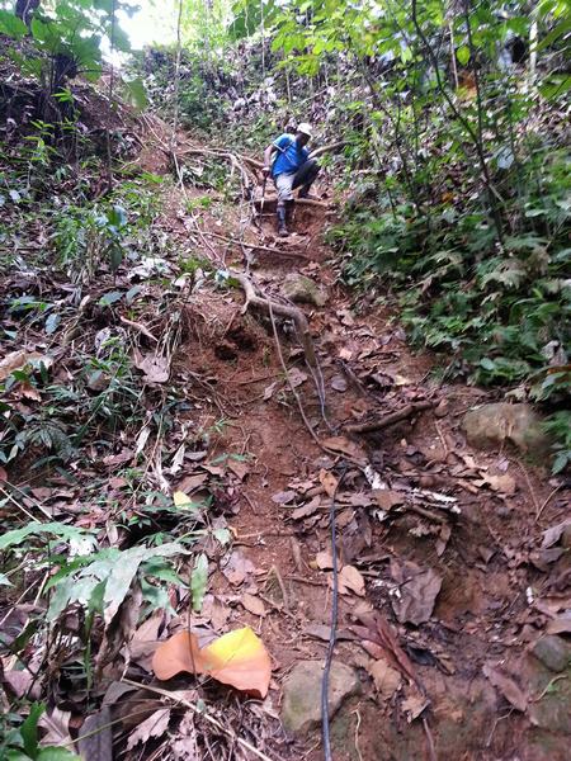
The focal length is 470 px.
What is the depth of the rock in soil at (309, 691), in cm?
180.1
